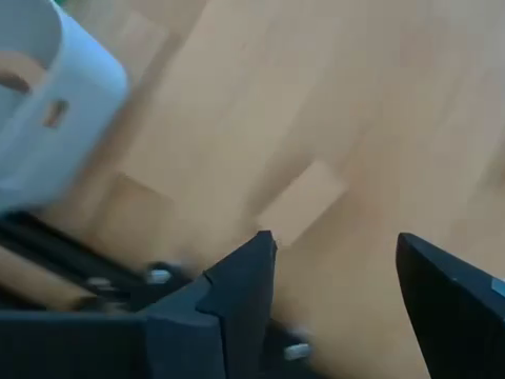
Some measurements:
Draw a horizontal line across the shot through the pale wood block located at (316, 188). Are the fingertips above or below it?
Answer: Below
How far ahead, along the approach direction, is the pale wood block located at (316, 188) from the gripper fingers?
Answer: 0.137 meters
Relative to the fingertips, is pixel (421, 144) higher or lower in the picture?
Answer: Higher
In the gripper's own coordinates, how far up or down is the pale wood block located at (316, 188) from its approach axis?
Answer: Down 0.026 meters
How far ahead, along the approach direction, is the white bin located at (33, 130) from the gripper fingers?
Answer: 0.078 meters
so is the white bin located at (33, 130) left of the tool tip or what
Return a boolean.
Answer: True
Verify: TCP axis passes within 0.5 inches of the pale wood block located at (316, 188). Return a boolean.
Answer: False
